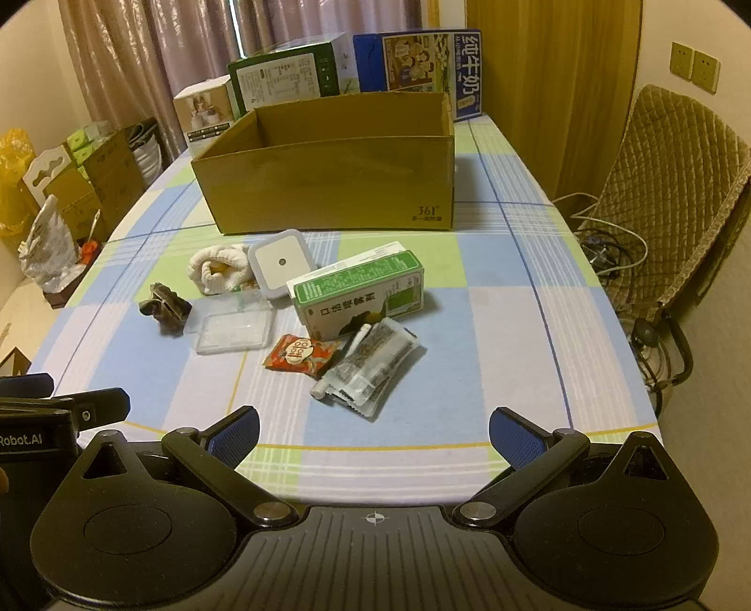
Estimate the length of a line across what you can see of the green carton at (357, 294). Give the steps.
True size ≈ 11.8 cm
Edge pixels: (298, 317), (424, 269)
Apparent size = sqrt((424 - 298)^2 + (317 - 269)^2) = 135 px
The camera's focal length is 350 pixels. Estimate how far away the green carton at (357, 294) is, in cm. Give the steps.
Distance from the camera = focal length * true size / apparent size = 350 * 11.8 / 135 = 30.6 cm
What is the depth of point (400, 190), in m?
0.390
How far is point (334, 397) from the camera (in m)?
0.289
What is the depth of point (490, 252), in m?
0.398
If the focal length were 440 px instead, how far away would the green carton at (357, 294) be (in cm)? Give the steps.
Distance from the camera = focal length * true size / apparent size = 440 * 11.8 / 135 = 38.5 cm
